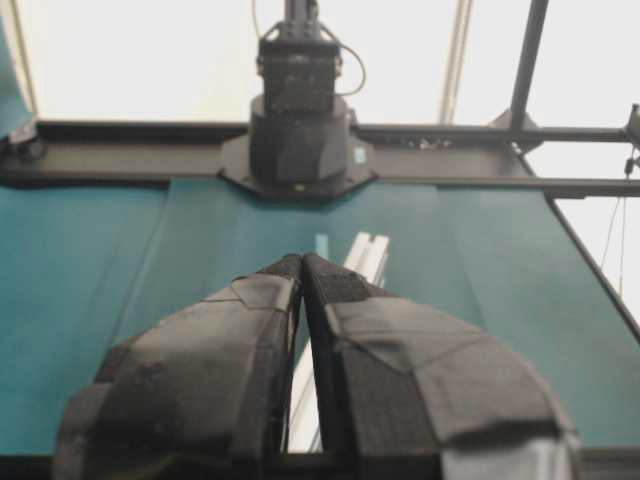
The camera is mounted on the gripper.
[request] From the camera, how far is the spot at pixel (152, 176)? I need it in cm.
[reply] 75.1 cm
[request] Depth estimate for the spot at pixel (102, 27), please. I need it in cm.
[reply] 102.9 cm
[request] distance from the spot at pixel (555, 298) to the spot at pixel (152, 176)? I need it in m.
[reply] 0.462 m
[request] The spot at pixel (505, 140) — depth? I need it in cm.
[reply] 86.5 cm
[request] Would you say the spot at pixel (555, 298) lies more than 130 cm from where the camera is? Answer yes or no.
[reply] no
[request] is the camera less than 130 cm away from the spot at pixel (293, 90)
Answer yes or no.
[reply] yes
